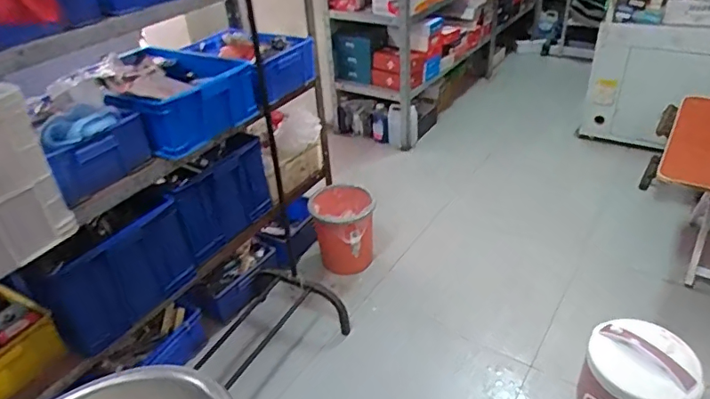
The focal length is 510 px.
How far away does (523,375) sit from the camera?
59.13 inches

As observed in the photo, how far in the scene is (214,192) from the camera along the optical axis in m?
1.494

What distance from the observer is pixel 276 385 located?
1.521 metres

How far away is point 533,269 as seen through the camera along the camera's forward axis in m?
1.868

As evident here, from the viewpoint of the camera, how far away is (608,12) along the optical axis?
237.7 cm

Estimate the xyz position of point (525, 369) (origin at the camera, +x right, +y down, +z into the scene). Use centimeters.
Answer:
(50.7, 50.4, 151.4)

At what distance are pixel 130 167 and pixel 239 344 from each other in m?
0.621

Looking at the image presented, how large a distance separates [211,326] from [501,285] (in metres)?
1.007

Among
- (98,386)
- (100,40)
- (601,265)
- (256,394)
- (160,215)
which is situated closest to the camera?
(98,386)

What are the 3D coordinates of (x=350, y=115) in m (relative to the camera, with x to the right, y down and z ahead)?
(-0.022, -0.458, 2.773)

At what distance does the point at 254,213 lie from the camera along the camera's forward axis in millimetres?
1663

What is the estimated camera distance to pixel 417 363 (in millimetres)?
1573

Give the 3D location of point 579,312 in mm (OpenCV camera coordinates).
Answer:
(748, 375, 1695)

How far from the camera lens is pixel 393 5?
7.885 feet

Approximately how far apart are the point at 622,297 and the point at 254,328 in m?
1.256

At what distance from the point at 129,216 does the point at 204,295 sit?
0.353m

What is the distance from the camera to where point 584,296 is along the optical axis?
1760mm

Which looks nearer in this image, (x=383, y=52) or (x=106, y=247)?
(x=106, y=247)

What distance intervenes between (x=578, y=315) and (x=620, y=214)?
68.4cm

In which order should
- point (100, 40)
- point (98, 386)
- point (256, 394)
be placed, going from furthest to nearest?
1. point (256, 394)
2. point (100, 40)
3. point (98, 386)

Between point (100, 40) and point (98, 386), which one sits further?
point (100, 40)

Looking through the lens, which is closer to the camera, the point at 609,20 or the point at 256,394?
the point at 256,394

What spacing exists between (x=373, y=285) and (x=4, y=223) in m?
1.146
